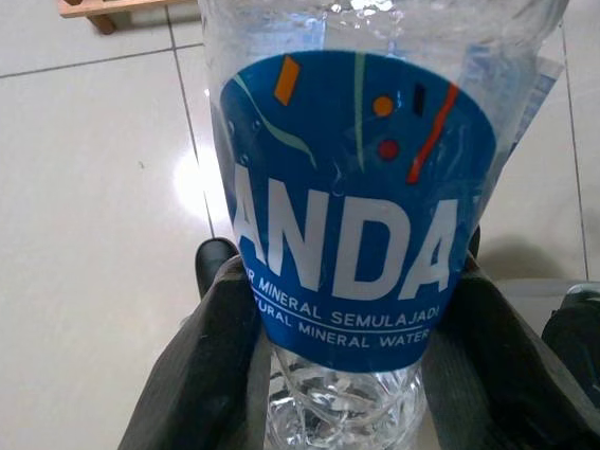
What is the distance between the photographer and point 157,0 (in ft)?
1.853

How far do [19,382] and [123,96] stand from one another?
434 millimetres

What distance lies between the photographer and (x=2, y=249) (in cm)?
60.1

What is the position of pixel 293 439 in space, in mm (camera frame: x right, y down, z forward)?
(-2, 51, 102)

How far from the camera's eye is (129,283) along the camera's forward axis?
62.7cm

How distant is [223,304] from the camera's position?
2.67 inches

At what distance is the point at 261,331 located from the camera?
6.9cm

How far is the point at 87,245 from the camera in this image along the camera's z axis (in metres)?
0.615

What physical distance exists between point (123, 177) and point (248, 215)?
60.4cm

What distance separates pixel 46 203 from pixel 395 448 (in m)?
0.626

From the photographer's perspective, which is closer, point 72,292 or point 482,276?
point 482,276

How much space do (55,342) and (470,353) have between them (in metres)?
0.698

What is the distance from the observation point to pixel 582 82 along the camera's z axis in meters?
0.634

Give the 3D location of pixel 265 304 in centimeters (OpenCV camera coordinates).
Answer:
(-0.6, 1.3, 6.8)

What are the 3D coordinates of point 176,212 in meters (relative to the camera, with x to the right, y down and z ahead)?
(-0.176, -0.018, 0.619)

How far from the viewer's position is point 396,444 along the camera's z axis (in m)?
0.105

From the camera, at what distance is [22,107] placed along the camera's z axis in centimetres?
59.2

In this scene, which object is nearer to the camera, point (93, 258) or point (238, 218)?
point (238, 218)

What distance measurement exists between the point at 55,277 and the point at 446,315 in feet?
2.148

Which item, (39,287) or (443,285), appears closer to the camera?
(443,285)
